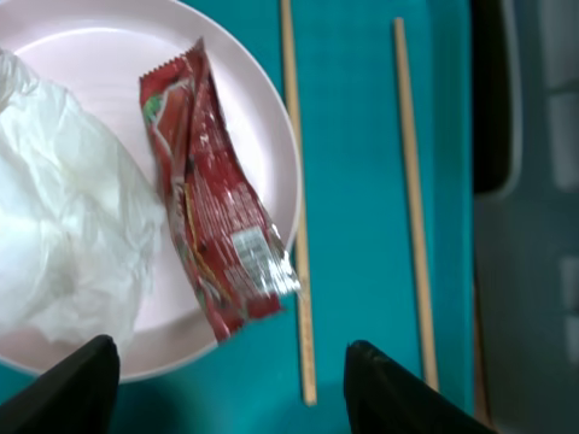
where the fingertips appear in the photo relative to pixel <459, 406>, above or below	above
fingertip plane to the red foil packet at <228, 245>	95 mm
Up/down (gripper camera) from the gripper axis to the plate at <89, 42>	up
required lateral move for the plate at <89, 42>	left
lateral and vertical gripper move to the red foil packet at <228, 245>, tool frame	2 mm left and 24 mm down
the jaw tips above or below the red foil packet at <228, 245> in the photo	below
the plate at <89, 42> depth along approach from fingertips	140 mm
